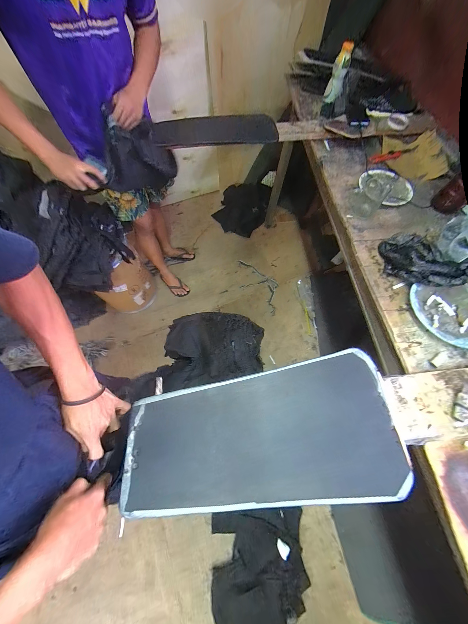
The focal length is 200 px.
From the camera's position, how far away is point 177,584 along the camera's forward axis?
2.871ft

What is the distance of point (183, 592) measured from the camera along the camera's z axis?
2.837 ft

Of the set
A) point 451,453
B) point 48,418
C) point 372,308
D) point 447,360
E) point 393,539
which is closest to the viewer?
point 48,418

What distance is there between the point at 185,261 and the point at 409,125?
1.31 m

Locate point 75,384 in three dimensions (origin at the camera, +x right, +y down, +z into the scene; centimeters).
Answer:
(-28.2, 12.9, 36.4)

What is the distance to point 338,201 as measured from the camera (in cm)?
67.1

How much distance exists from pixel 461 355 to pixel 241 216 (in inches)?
58.96

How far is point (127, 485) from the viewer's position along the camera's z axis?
348mm

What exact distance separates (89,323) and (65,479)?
123.8cm

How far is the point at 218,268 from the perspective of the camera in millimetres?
1485

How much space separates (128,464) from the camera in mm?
361

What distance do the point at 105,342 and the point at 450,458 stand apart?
1558 mm

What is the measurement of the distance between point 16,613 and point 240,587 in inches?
41.10

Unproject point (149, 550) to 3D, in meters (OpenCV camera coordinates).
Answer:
(-0.379, 1.076, 0.920)

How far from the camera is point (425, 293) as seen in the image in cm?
52.8

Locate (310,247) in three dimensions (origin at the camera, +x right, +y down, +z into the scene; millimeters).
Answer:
(573, -485, 1536)

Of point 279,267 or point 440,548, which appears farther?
point 279,267

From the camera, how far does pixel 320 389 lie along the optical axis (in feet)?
1.39

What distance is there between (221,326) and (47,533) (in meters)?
0.60

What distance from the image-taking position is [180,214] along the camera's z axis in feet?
5.44

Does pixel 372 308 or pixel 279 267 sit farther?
pixel 279 267

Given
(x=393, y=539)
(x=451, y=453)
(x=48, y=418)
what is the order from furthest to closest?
(x=393, y=539)
(x=451, y=453)
(x=48, y=418)

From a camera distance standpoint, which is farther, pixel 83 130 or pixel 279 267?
pixel 279 267
